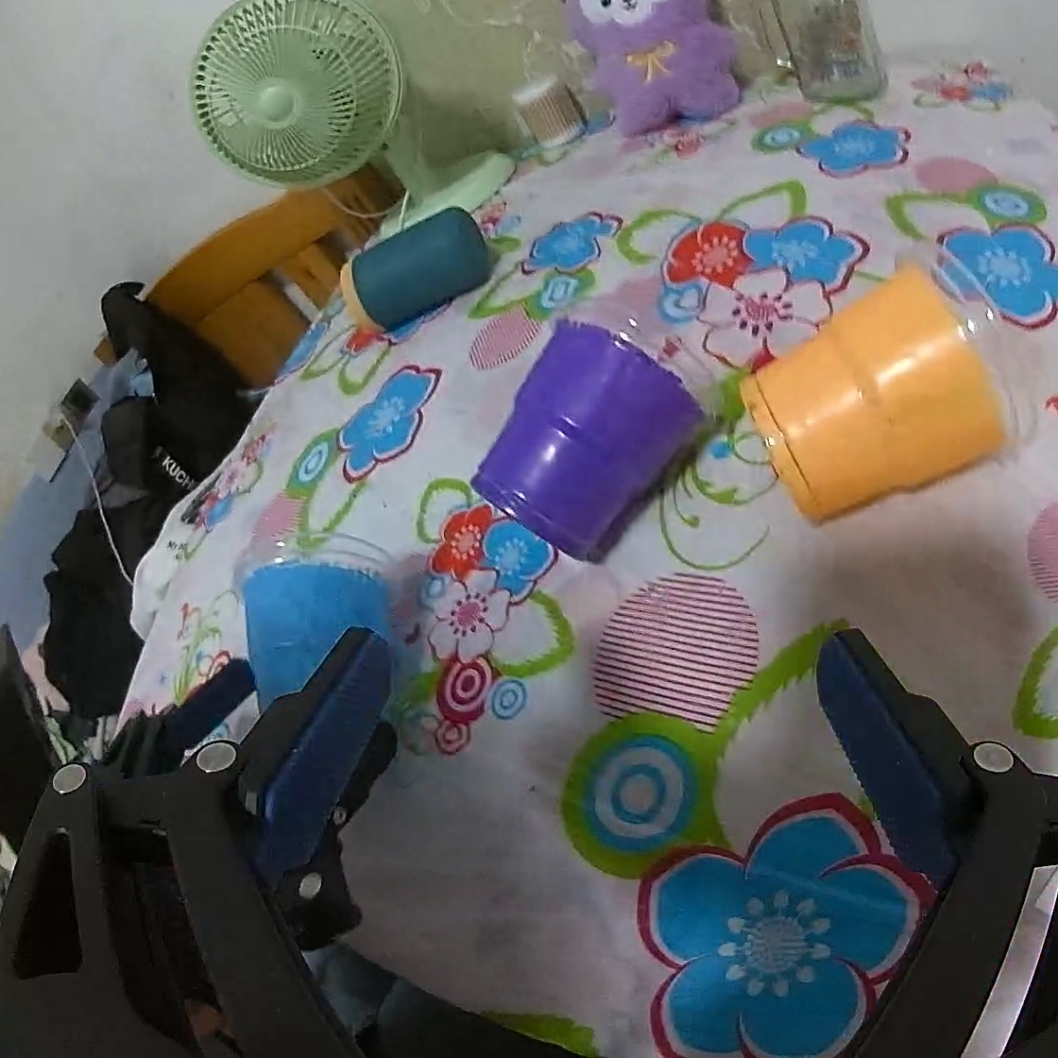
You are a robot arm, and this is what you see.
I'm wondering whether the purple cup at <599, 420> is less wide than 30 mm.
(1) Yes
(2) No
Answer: 2
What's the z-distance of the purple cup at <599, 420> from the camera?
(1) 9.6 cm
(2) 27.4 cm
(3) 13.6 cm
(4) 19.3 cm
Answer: 4
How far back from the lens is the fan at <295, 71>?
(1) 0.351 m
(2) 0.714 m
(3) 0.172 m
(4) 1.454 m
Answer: 1
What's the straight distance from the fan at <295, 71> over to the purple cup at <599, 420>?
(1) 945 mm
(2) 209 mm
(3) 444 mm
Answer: 3
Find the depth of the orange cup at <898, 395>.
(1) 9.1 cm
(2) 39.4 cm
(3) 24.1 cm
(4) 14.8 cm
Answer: 4
